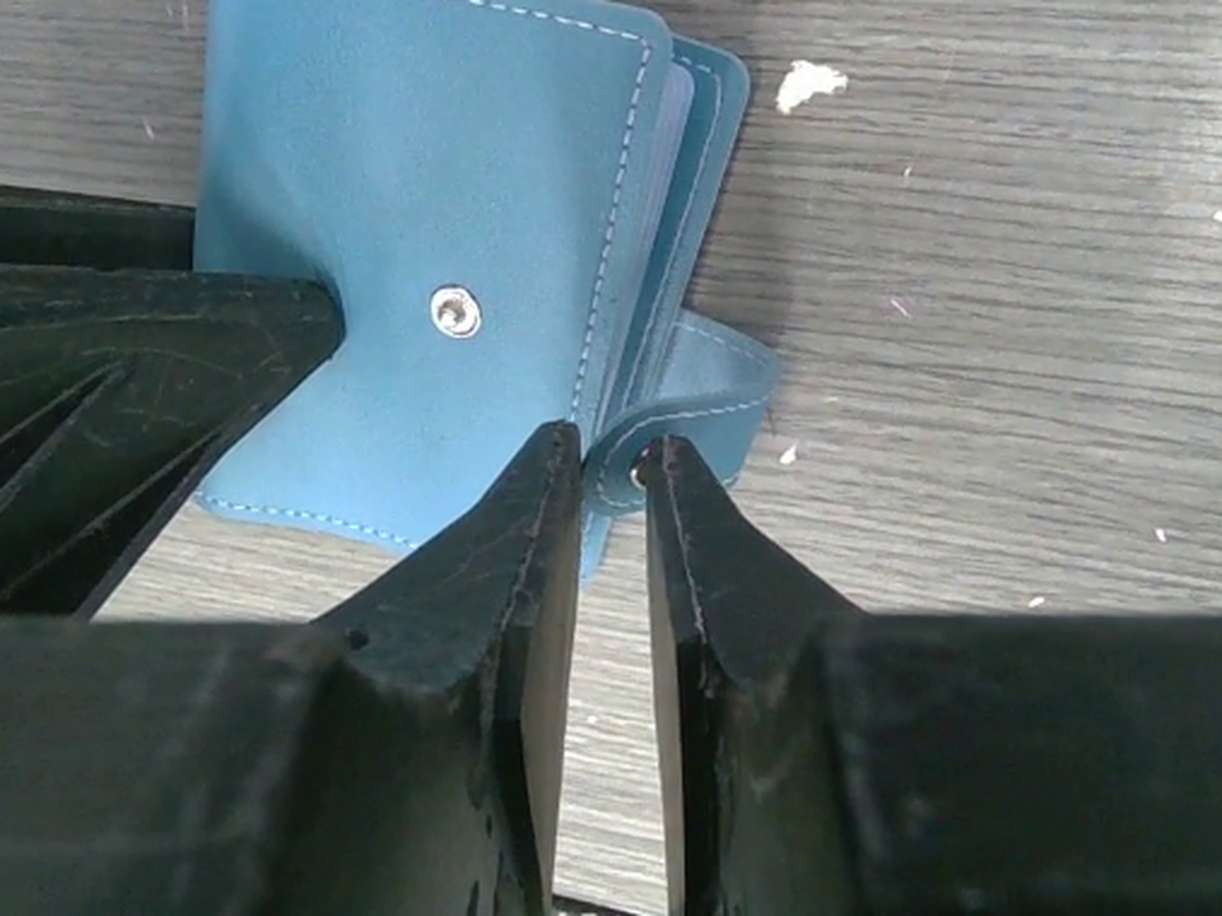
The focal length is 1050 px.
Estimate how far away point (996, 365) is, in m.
0.16
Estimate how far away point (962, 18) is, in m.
0.14
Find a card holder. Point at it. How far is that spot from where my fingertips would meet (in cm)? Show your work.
Where the fingertips would meet: at (611, 459), depth ≈ 14.9 cm
Card holder: at (466, 121), depth ≈ 15.0 cm
Ahead = object depth - fingertip depth = 15.0 - 14.9 = 0.1 cm
Right of the fingertips ≈ -2.1 cm
Down from the fingertips ≈ -4.8 cm
Total distance = √(ahead² + right² + down²) = √(0.1² + (-2.1)² + (-4.8)²) = 5.2 cm
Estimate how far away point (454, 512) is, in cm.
18.0
